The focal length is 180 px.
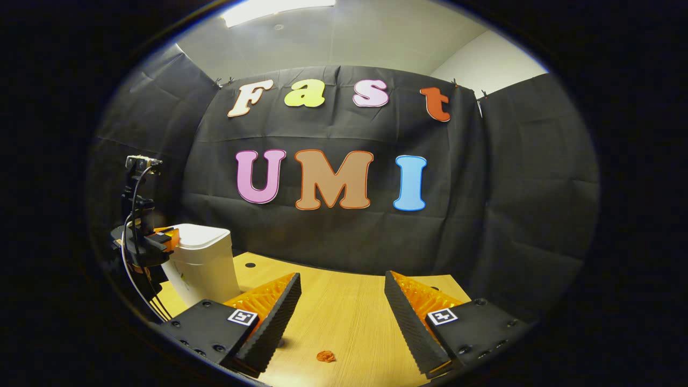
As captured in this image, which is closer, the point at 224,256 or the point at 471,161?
the point at 224,256

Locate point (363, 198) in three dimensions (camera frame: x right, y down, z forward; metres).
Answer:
(0.107, -0.060, 0.746)

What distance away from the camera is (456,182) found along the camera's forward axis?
0.701 metres

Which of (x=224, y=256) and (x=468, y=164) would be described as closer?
(x=224, y=256)

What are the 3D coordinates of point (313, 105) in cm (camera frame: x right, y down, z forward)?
(-13.7, -64.1, 79.6)

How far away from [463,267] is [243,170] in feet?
4.209

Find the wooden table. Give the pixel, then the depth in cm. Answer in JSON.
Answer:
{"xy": [344, 317], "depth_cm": 42.4}

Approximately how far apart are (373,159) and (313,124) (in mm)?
363

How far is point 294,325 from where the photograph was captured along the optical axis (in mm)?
365

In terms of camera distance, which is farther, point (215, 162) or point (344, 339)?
point (215, 162)

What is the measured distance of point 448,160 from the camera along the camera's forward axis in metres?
0.712

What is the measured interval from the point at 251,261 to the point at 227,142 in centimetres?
73.3

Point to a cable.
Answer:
(123, 247)

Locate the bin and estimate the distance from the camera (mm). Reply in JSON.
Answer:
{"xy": [207, 269], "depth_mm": 270}

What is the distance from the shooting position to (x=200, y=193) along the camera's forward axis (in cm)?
76.6

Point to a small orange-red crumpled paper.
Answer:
[325, 356]

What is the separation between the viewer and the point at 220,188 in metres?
0.807

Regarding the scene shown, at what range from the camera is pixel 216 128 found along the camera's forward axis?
0.731 m

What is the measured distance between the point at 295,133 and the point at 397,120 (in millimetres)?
509

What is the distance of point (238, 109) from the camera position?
2.469ft

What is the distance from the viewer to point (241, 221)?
2.735ft
